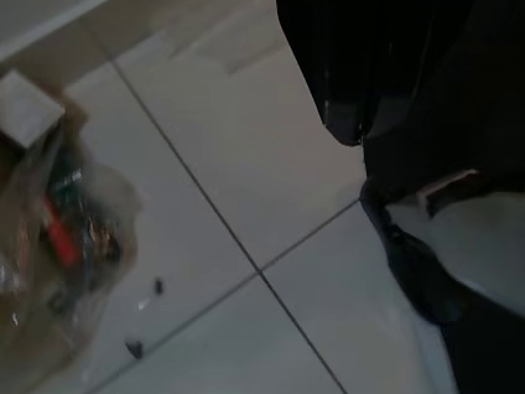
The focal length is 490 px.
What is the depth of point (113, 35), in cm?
66.1
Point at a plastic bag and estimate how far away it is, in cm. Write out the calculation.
Position in the image: (32, 247)
Endpoints: (29, 150), (29, 389)
Span in the image = 389 - 150 = 239 px
Physical span ~ 27.5 cm
Distance = focal length * physical span / span in the image = 490 * 27.5 / 239 = 56.4 cm
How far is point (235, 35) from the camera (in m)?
0.70
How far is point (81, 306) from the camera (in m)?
0.57
